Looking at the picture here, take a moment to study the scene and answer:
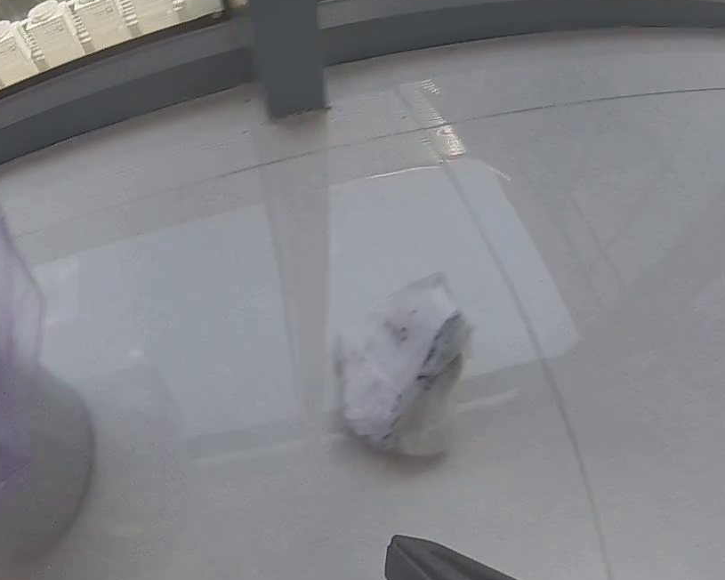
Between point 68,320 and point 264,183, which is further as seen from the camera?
point 264,183

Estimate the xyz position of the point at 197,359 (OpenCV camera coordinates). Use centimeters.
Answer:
(-12.8, 5.6, 34.9)

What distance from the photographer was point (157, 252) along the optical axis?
1.303 feet

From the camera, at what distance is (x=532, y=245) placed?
1.395 feet

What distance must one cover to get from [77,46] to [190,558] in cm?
58.0

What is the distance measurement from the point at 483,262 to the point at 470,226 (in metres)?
0.04

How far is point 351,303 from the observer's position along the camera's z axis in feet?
1.26

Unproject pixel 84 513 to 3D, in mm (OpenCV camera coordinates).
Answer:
(-198, 172, 277)

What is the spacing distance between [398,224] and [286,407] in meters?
0.19

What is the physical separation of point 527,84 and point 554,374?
34.4cm

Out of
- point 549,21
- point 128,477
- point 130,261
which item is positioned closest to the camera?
point 128,477

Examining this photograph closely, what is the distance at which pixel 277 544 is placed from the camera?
0.29 m

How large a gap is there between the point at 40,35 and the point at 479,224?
53.6 cm

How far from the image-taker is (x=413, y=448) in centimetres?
30.7

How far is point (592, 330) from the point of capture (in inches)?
15.27

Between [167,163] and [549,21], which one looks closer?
[167,163]

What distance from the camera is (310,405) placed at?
1.115ft

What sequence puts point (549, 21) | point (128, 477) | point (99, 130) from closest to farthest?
point (128, 477) < point (99, 130) < point (549, 21)

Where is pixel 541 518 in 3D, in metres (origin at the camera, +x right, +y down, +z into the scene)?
(0.135, 0.152, 0.314)

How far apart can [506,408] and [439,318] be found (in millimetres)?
121

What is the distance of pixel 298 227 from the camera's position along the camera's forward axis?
41.9cm

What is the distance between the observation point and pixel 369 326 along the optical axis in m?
0.33

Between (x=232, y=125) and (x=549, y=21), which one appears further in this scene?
(x=549, y=21)
